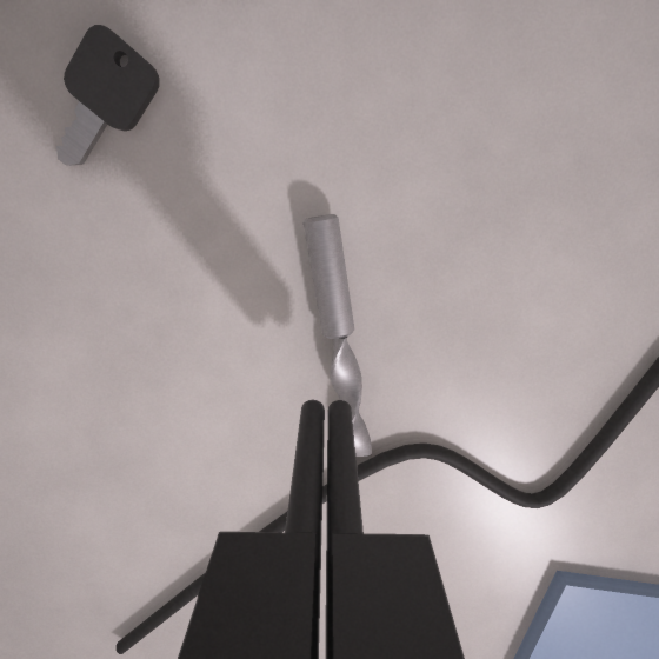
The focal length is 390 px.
Project the fingertip-to-key at (104, 91) vector onto the approach axis: how long is it in millimeters? Answer in a sentence.
Answer: The along-axis distance from the fingertips to the key at (104, 91) works out to 27 mm.
Robot: what's my move to the tile at (594, 620) in my own frame, on all axes in millimeters? Answer in a sentence.
Answer: To bring the fingertips to the tile at (594, 620), the gripper must move 121 mm to the right, 118 mm down and 20 mm forward.
To point the jaws dead-on at the drill bit at (337, 315), how much should they move horizontally and vertically in the tool frame in millimeters? Answer in a sentence.
Answer: You point straight at the drill bit at (337, 315) after moving 3 mm to the right and 27 mm up.
Point (617, 553): how far in front of the fingers, along the direction the hand points in millimeters? Answer in a sentence.
Answer: Looking down the gripper's axis, the fingertips are behind point (617, 553) by 28 mm.
In the direction the gripper is pointing, how far off is point (155, 241) in millimeters? Answer in a sentence.
Answer: The gripper's remaining advance to be level with point (155, 241) is 29 mm.
what is distance of the drill bit at (337, 315) to the camera
Measure in millimeters. Answer in a sentence.
Answer: The camera sees the drill bit at (337, 315) at a depth of 126 mm.
Compute the lateral displacement of the key at (104, 91) from the center of the fingertips. Measure in millimeters. Answer in a sentence.
Answer: Seen from the wrist camera, the key at (104, 91) is offset from the fingertips by 64 mm to the left.
